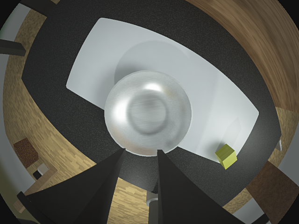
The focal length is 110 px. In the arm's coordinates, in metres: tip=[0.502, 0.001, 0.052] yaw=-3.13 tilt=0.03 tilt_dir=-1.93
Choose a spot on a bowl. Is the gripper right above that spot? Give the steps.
Bowl: at (148, 113)
Going straight down, the gripper lands at: (147, 114)
Error right in the image ≈ 0.002 m
Error up in the image ≈ 0.003 m
Image right, in the arm's axes = (cos(yaw), sin(yaw)) = (cos(-3.13), sin(-3.13)) = (-1.000, -0.012)
Image up, in the arm's axes = (-sin(yaw), cos(yaw)) = (0.012, -1.000)
Move = error right · image right + error up · image up = 0.002 · (-1.000, -0.012) + 0.003 · (0.012, -1.000) = (-0.002, -0.003) m
Goal = tip + move = (0.502, 0.001) + (-0.002, -0.003) = (0.500, -0.002) m
Distance to move = √((-0.002)² + (-0.003)²) = 0.004 m
Lined up (within 0.02 m)? 0.004 < 0.02, so yes
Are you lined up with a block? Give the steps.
Block: at (226, 156)
Going straight down, the gripper lands at: (147, 114)
Error right in the image ≈ 0.210 m
Error up in the image ≈ -0.105 m
Image right, in the arm's axes = (cos(yaw), sin(yaw)) = (cos(-3.13), sin(-3.13)) = (-1.000, -0.012)
Image up, in the arm's axes = (-sin(yaw), cos(yaw)) = (0.012, -1.000)
Move = error right · image right + error up · image up = 0.210 · (-1.000, -0.012) + (-0.105) · (0.012, -1.000) = (-0.211, 0.102) m
Goal = tip + move = (0.502, 0.001) + (-0.211, 0.102) = (0.291, 0.103) m
Distance to move = √((-0.211)² + 0.102²) = 0.234 m
Lined up (within 0.02 m)? 0.234 ≥ 0.02, so no
